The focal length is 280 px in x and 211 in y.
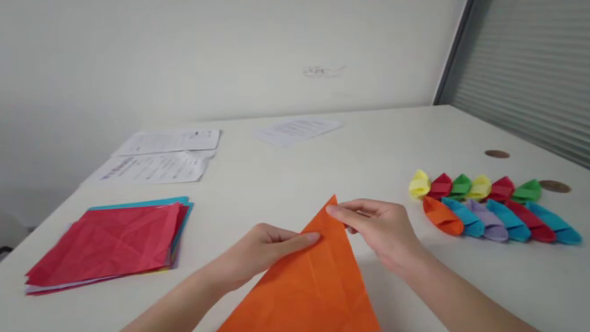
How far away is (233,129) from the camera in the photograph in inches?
37.16

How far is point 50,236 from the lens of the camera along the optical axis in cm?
49.2

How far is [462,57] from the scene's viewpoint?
103.8cm

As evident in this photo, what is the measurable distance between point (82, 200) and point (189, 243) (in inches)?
12.24

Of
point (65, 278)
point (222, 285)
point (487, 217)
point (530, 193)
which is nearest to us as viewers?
point (222, 285)

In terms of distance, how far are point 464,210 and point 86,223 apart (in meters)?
0.685

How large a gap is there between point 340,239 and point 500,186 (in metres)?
0.436

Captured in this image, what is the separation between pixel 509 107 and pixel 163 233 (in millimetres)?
1031

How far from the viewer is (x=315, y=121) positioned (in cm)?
100.4

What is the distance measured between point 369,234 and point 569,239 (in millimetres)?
374

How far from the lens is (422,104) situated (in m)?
1.271

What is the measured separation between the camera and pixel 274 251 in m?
0.280

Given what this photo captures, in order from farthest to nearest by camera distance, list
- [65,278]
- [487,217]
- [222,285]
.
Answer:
1. [487,217]
2. [65,278]
3. [222,285]

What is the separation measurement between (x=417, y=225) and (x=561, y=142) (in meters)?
0.589

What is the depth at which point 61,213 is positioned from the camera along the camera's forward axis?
1.826 feet

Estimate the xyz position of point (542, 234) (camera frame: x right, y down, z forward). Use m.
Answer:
(0.392, 0.144, 0.415)

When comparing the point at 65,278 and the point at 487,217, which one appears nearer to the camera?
the point at 65,278

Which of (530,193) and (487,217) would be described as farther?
(530,193)

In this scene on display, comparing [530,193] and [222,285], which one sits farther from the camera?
[530,193]

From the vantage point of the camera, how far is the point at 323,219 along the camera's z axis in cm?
31.0

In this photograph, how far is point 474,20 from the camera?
3.228 feet

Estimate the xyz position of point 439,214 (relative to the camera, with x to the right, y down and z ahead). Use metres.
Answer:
(0.258, 0.115, 0.481)

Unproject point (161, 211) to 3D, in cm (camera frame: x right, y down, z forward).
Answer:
(-25.8, 11.9, 54.0)
